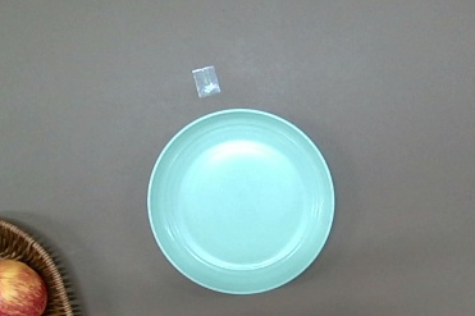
Q1. From the mint-green plate seen at (242, 193), in which camera directions and by how much does the small pale scrap seen at (205, 76) lie? Left/right, up/down, forward/back please. Report lengths in m. Use signs: + is right and up and forward. Return JSON.
A1. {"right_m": -0.040, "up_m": 0.127, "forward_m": -0.010}

Q2. Looking at the gripper camera image, is the mint-green plate seen at (242, 193) narrower than 0.48 meters? Return JSON.
A2. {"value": true}

